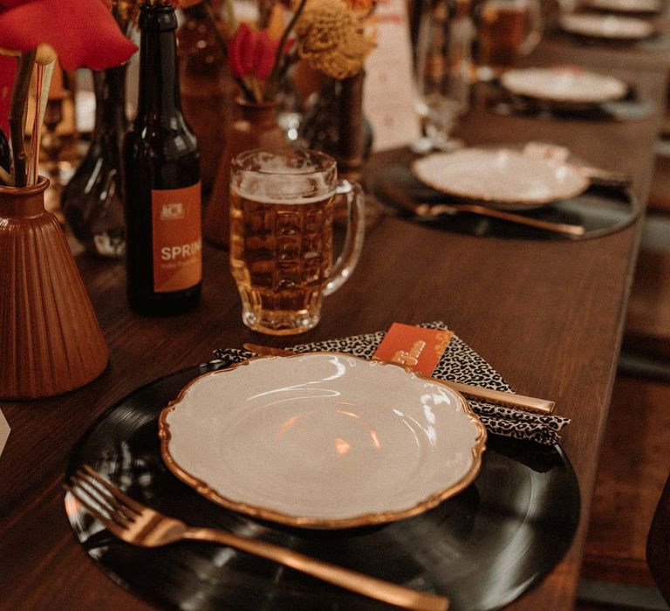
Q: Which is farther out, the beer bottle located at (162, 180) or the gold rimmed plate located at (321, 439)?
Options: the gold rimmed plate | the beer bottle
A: the beer bottle
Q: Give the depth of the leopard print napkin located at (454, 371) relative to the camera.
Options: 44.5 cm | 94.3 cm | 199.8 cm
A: 94.3 cm
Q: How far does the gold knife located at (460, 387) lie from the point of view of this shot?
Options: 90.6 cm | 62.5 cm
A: 90.6 cm
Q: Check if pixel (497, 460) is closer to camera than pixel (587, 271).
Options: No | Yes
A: Yes
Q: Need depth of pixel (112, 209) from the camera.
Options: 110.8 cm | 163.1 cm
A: 110.8 cm
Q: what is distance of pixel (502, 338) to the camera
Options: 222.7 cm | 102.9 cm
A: 102.9 cm
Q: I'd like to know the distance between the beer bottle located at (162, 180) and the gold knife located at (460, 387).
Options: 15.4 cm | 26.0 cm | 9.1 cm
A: 26.0 cm
